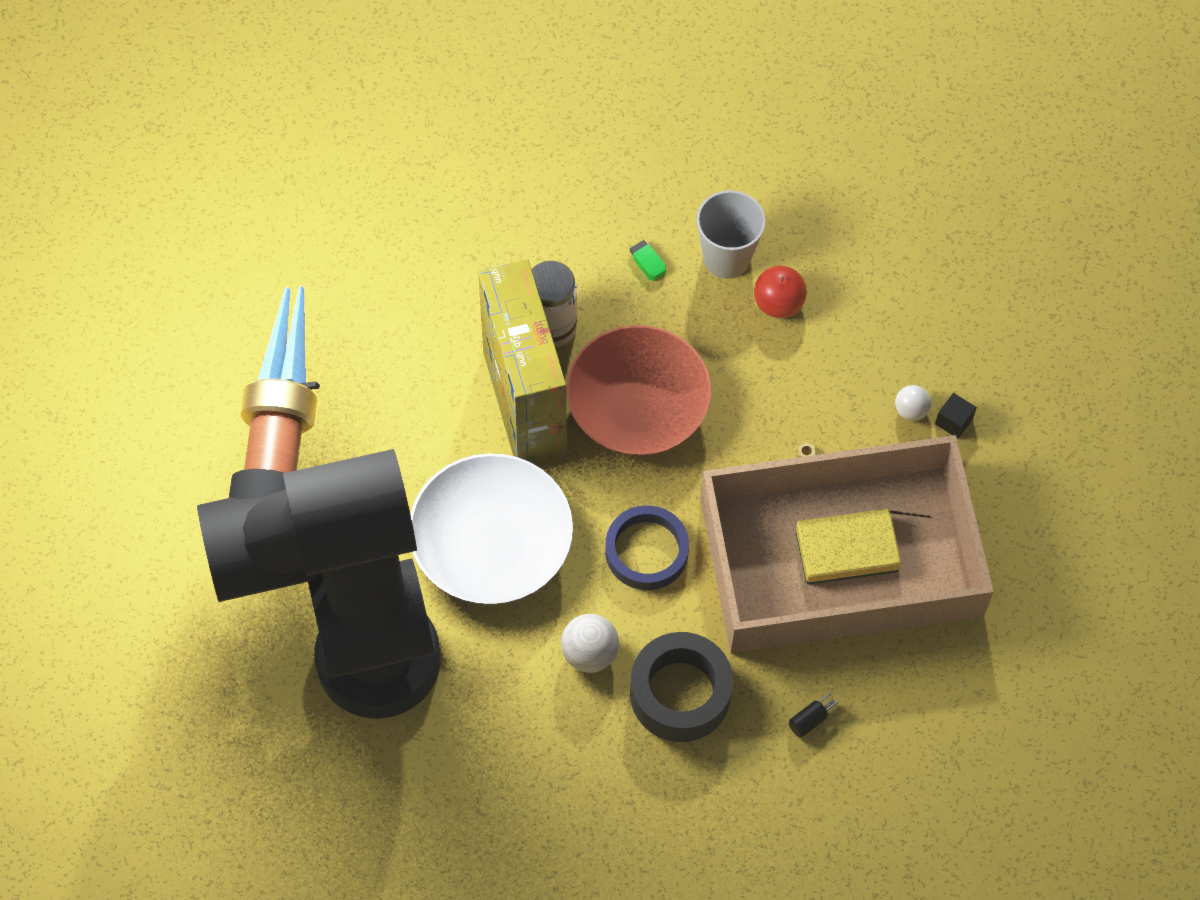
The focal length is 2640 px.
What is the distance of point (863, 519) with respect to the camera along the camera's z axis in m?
3.088

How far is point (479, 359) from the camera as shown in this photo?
3.206m

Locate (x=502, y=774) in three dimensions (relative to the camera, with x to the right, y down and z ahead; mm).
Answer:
(-110, 366, 2980)

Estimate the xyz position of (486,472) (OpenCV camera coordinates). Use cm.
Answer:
(-13.4, 2.6, 310.9)

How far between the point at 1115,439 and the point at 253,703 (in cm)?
107.0

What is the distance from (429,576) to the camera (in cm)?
302.8

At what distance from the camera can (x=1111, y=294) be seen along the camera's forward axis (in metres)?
3.253

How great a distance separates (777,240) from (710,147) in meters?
0.157

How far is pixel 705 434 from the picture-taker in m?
3.166

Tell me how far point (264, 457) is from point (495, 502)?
330 millimetres

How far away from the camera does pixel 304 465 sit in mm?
3142

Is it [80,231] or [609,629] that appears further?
[80,231]

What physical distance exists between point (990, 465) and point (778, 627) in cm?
35.8

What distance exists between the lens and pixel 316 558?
270.4 centimetres

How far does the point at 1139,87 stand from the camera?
3383 mm

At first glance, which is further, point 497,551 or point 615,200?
point 615,200

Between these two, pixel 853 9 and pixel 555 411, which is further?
pixel 853 9

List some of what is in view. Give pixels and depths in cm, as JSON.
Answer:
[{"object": "jar", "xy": [557, 299], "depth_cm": 310.7}]
